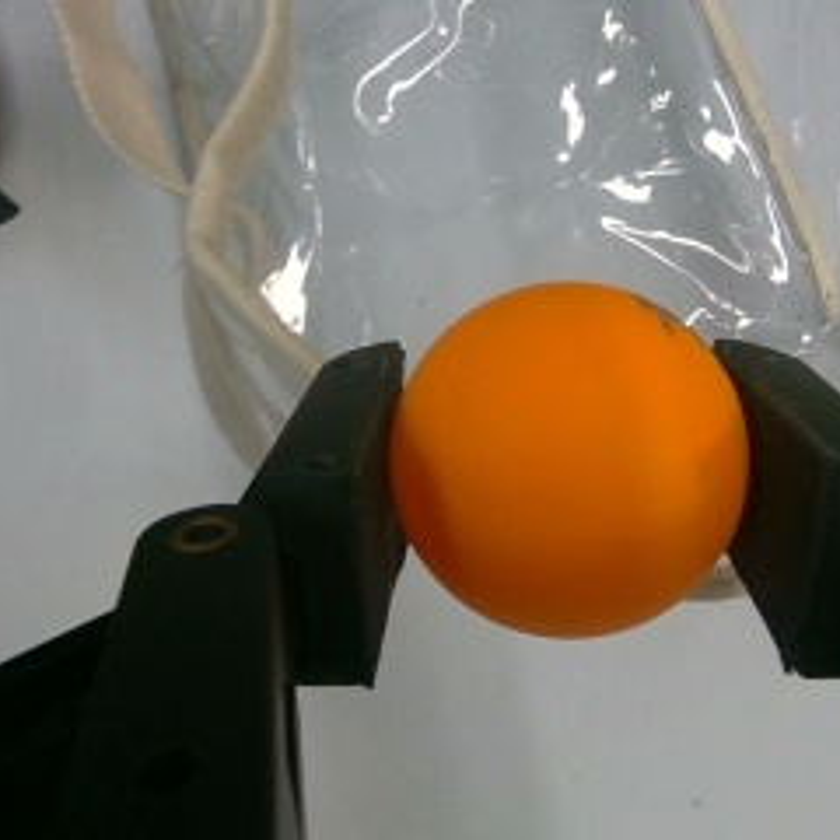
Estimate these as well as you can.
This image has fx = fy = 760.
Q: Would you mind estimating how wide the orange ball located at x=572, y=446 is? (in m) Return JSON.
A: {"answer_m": 0.042}
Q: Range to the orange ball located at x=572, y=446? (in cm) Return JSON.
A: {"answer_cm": 8.4}
